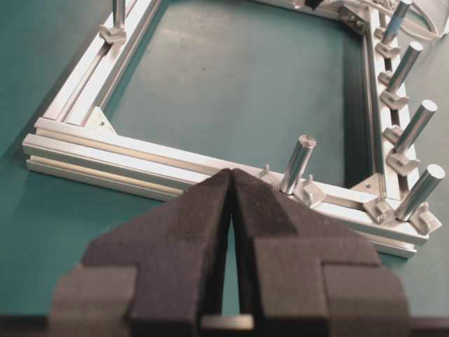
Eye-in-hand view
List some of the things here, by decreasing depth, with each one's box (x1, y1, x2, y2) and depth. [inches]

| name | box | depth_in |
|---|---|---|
| white cable | [358, 0, 441, 41] | 23.1 |
| silver metal rod | [382, 0, 413, 44] | 18.6 |
| metal clamp bracket | [378, 71, 393, 86] | 17.4 |
| metal clamp bracket | [380, 91, 410, 110] | 16.6 |
| metal clamp bracket | [99, 25, 126, 44] | 16.5 |
| silver metal rod | [387, 41, 423, 93] | 15.8 |
| metal clamp bracket | [383, 124, 403, 145] | 15.4 |
| metal clamp bracket | [386, 152, 420, 177] | 14.5 |
| metal clamp bracket | [258, 164, 280, 188] | 13.5 |
| aluminum profile frame | [22, 0, 429, 258] | 13.4 |
| silver metal rod | [394, 100, 438, 154] | 13.3 |
| metal clamp bracket | [409, 202, 442, 235] | 13.0 |
| metal clamp bracket | [293, 175, 326, 209] | 13.0 |
| metal clamp bracket | [363, 197, 396, 224] | 12.9 |
| silver metal rod | [279, 135, 317, 194] | 11.7 |
| silver metal rod | [396, 164, 445, 221] | 11.6 |

